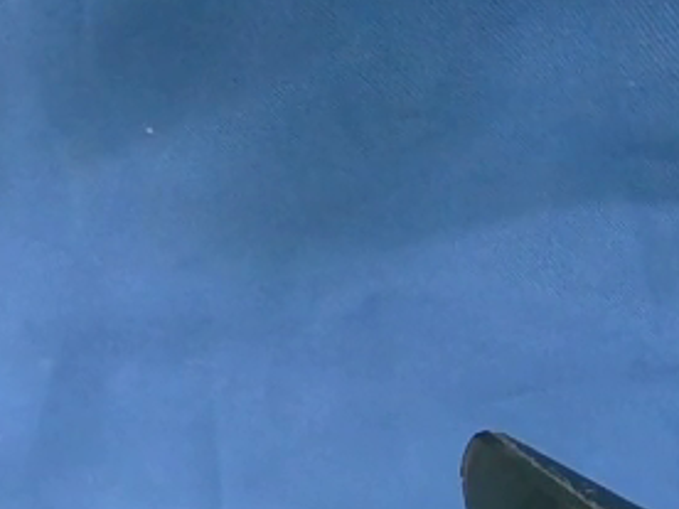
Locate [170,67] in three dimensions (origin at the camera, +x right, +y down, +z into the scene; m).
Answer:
(-0.028, -0.030, 0.159)

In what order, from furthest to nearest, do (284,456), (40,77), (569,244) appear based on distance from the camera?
(284,456) > (569,244) > (40,77)

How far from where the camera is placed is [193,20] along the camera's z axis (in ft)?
0.51

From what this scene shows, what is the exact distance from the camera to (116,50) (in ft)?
0.51

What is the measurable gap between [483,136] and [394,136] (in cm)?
1.5

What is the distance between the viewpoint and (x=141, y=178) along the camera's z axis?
17.2 centimetres

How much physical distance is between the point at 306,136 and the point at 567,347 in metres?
0.07

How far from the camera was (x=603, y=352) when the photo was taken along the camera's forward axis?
7.86 inches

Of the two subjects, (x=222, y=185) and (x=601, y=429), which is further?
(x=601, y=429)

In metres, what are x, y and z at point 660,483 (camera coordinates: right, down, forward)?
(0.071, 0.051, 0.224)

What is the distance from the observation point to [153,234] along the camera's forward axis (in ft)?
0.59

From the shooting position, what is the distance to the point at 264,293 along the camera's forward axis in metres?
0.19

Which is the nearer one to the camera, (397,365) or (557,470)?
(557,470)

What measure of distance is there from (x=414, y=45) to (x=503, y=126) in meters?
0.02

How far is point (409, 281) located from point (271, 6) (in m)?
0.06

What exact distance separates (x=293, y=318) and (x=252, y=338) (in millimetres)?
11

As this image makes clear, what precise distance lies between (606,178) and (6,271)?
0.11 m

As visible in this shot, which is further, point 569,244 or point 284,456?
point 284,456

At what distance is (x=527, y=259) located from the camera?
18.5cm

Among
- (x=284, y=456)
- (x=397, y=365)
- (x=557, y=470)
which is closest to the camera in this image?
(x=557, y=470)

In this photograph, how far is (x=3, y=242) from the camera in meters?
0.18

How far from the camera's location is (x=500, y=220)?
17.9cm

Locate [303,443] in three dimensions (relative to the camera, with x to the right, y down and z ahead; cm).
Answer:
(-0.9, 4.4, 22.4)
